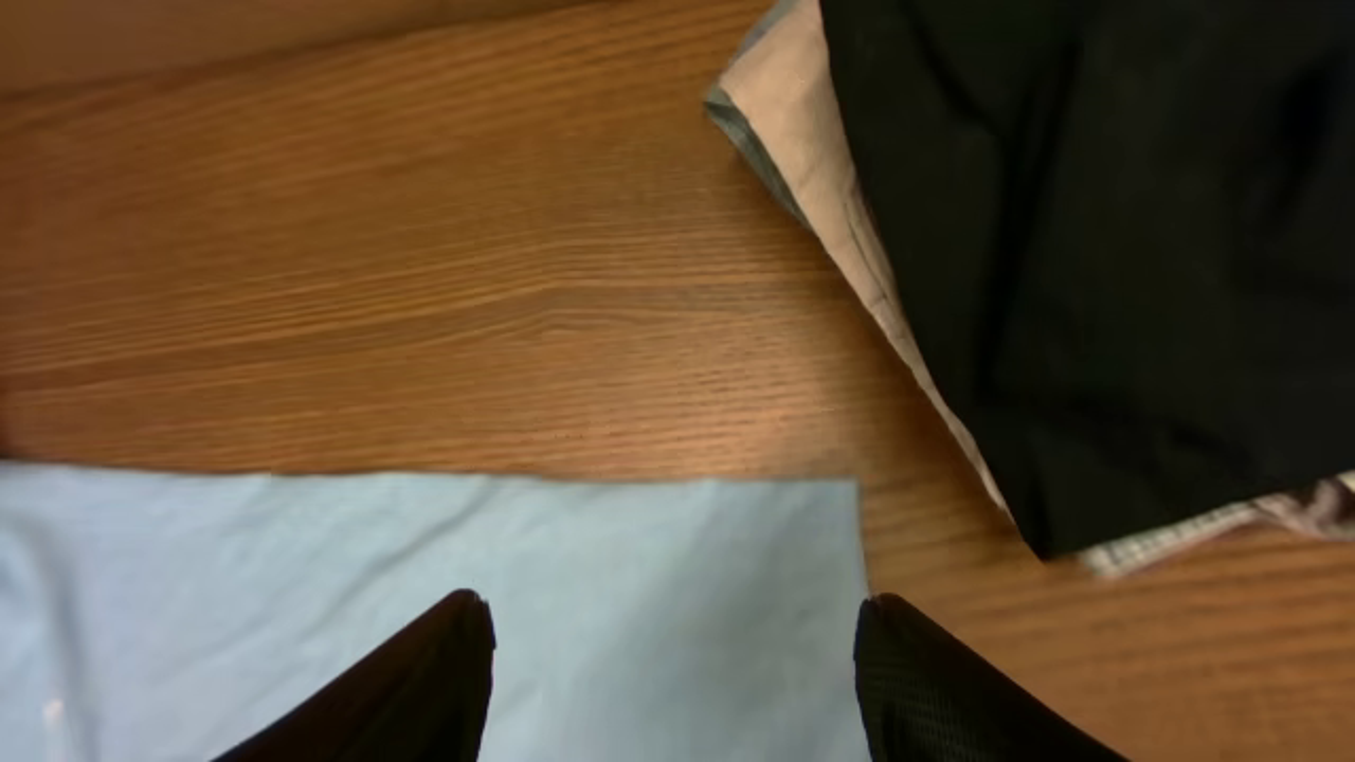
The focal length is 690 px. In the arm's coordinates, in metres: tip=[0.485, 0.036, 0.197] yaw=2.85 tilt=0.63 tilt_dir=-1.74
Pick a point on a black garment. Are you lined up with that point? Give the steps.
Black garment: at (1104, 144)
Spot straight below the gripper: (716, 552)
Offset right in the picture ≈ 0.091 m
Offset up in the picture ≈ 0.095 m
Picture right, in the arm's axes = (cos(yaw), sin(yaw)) = (cos(2.85), sin(2.85)) = (-0.958, 0.287)
Picture up, in the arm's axes = (-sin(yaw), cos(yaw)) = (-0.287, -0.958)
Move = offset right × picture right + offset up × picture up = 0.091 × (-0.958, 0.287) + 0.095 × (-0.287, -0.958) = (-0.114, -0.065) m
Goal = tip + move = (0.485, 0.036) + (-0.114, -0.065) = (0.371, -0.029) m
Distance to move = √((-0.114)² + (-0.065)²) = 0.131 m
Lined up (within 0.02 m)? 0.131 ≥ 0.02, so no
